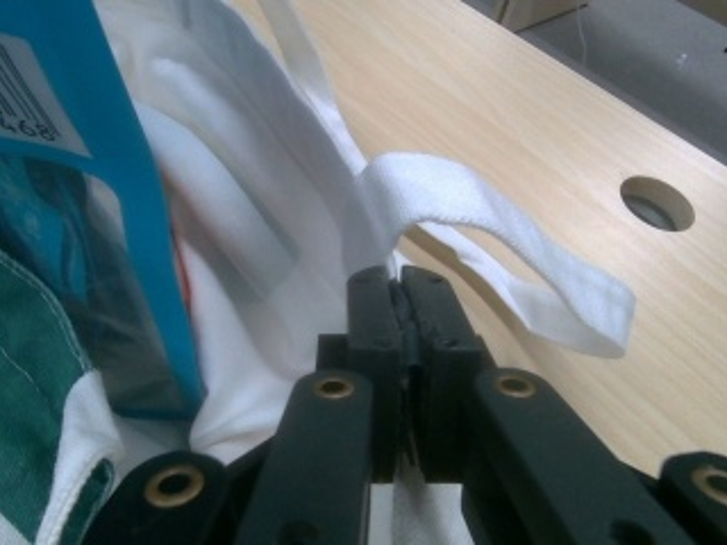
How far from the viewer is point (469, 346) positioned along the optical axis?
79mm

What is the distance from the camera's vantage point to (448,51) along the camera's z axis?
0.39 m

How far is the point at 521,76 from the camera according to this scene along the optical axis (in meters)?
0.39

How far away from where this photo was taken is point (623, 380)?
247 mm

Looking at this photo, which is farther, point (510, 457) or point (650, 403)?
point (650, 403)

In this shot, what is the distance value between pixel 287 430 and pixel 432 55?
381 mm

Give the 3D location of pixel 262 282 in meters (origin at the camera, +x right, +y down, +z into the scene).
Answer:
(-0.045, 0.005, 0.220)

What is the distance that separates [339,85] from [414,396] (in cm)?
30.9

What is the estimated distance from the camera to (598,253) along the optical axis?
0.29m

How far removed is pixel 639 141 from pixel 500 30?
0.497ft

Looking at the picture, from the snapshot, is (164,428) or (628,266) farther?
(628,266)

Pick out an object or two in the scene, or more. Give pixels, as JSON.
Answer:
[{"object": "handle strap", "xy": [503, 244]}]

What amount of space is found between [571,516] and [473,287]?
21.6 cm

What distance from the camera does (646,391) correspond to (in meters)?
0.25

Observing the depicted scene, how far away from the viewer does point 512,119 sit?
0.35 m

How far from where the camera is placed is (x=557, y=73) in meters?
0.40

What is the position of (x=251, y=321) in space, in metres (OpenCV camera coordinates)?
(-0.050, 0.022, 0.217)

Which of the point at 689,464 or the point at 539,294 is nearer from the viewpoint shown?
the point at 689,464
